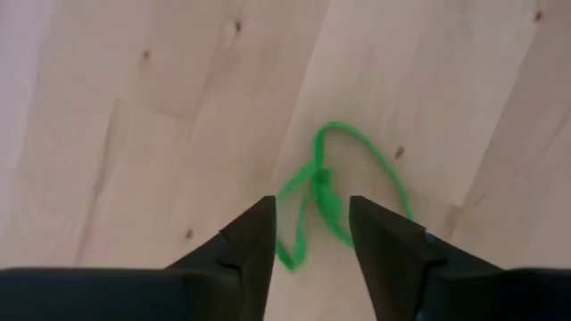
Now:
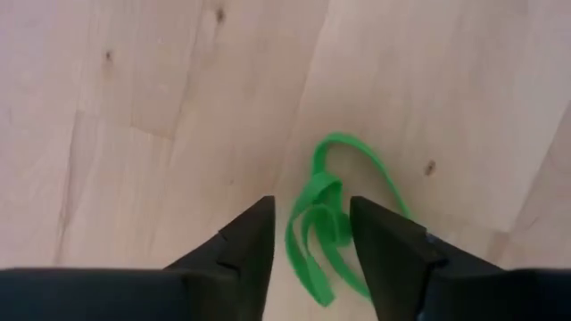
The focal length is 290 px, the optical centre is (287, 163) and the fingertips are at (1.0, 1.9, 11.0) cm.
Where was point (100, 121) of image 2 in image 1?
[133, 107]
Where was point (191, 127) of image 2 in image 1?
[208, 115]
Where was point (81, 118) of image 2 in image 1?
[117, 105]
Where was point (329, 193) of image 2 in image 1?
[323, 175]
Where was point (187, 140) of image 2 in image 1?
[204, 126]
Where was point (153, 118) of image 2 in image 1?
[177, 106]
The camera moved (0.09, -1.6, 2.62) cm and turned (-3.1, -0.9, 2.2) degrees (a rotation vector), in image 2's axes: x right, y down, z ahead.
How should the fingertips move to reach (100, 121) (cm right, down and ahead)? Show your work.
In image 1: (133, 107)
Lens distortion: small
Without the rotation = (133, 107) rotated by (3.1, 0.9, -2.2) degrees = (135, 97)
Parallax in x = 135 - 100 = 35 px
Pixels from centre = 135 - 287 = -152 px
Depth = (focal length * move right - pixels from centre * move ahead) / parallax = (290 * 0.09 - (-152) * 2.62) / 35 = (26.1 - (-398.24)) / 35 = 424.34 / 35 = 12.1 cm
Right of the camera = (x - centre x) * depth / focal length = (100 - 287) * 12.1 / 290 = -7.8 cm
Down from the camera = (y - centre y) * depth / focal length = (121 - 163) * 12.1 / 290 = -1.8 cm
From the fingertips = (right, down, depth) - fingertips = (-7.8, -1.8, 12.1) - (1.0, 1.9, 11.0) = (-8.8, -3.7, 1.1) cm
Between the fingers? no
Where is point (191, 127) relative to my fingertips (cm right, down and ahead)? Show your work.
In image 1: (208, 115)
Lens distortion: small
Without the rotation = (208, 115) rotated by (3.1, 0.9, -2.2) degrees = (210, 102)
Parallax in y = 102 - 127 = -25 px
Pixels from centre = 102 - 163 = -61 px
Depth = (focal length * move down - pixels from centre * move ahead) / parallax = (290 * (-1.6) - (-61) * 2.62) / (-25) = (-464 - (-159.82)) / (-25) = -304.18 / (-25) = 12.2 cm
Right of the camera = (x - centre x) * depth / focal length = (191 - 287) * 12.2 / 290 = -4.0 cm
Down from the camera = (y - centre y) * depth / focal length = (127 - 163) * 12.2 / 290 = -1.5 cm
From the fingertips = (right, down, depth) - fingertips = (-4.0, -1.5, 12.2) - (1.0, 1.9, 11.0) = (-5.0, -3.4, 1.2) cm
Between the fingers? no
